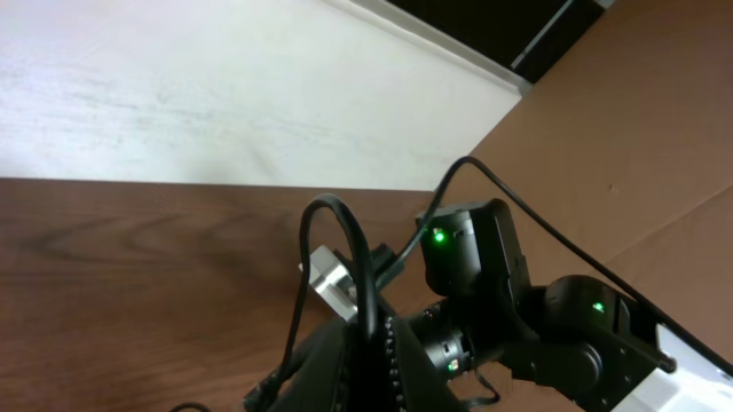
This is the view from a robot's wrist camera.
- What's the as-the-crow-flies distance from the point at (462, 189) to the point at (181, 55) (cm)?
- Approximately 77.7 cm
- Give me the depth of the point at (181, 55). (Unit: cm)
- Approximately 43.8 cm
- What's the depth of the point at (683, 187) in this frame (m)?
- Approximately 0.695 m
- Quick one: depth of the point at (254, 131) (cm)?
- Approximately 59.1 cm
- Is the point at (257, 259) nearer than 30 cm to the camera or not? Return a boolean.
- False
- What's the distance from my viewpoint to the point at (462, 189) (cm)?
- Approximately 103.5 cm
